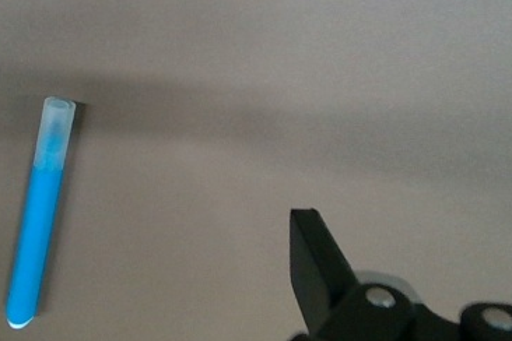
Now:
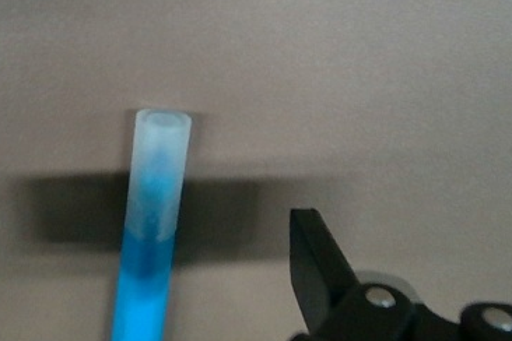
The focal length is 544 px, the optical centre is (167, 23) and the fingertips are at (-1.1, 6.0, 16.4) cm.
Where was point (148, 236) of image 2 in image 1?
[46, 168]
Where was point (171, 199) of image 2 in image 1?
[61, 147]
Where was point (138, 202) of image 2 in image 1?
[40, 148]
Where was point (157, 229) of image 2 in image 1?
[52, 164]
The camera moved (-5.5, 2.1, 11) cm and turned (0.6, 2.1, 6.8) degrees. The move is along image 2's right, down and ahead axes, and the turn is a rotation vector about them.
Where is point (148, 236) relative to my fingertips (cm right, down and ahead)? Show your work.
Same point in image 1: (46, 168)
Lens distortion: small
With the camera's turn undone = (46, 168) rotated by (-0.6, -2.1, -6.8) degrees = (43, 190)
Parallax in x = 43 − 148 = -105 px
Pixels from centre = 43 − 167 = -124 px
Depth = (focal length × move right − pixels from centre × move ahead) / parallax = (544 × (-5.5) − (-124) × 11) / (-105) = (-2992 − (-1364)) / (-105) = -1628 / (-105) = 15.5 cm
Right of the camera = (x − centre x) × depth / focal length = (148 − 167) × 15.5 / 544 = -0.5 cm
Down from the camera = (y − centre y) × depth / focal length = (236 − 23) × 15.5 / 544 = 6.1 cm
Offset = (right, down, depth) − fingertips = (-0.5, 6.1, 15.5) − (-1.1, 6.0, 16.4) = (0.6, 0.1, -0.9) cm
Between the fingers? yes
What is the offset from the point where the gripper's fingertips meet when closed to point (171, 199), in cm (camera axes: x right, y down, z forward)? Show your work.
Same point in image 1: (61, 147)
Lens distortion: small
With the camera's turn undone = (61, 147) rotated by (-0.6, -2.1, -6.8) degrees = (56, 167)
Parallax in x = 56 − 171 = -115 px
Pixels from centre = 56 − 167 = -111 px
Depth = (focal length × move right − pixels from centre × move ahead) / parallax = (544 × (-5.5) − (-111) × 11) / (-115) = (-2992 − (-1221)) / (-115) = -1771 / (-115) = 15.4 cm
Right of the camera = (x − centre x) × depth / focal length = (171 − 167) × 15.4 / 544 = 0.1 cm
Down from the camera = (y − centre y) × depth / focal length = (199 − 23) × 15.4 / 544 = 5.0 cm
Offset = (right, down, depth) − fingertips = (0.1, 5.0, 15.4) − (-1.1, 6.0, 16.4) = (1.2, -1.0, -1.0) cm
Between the fingers? maybe
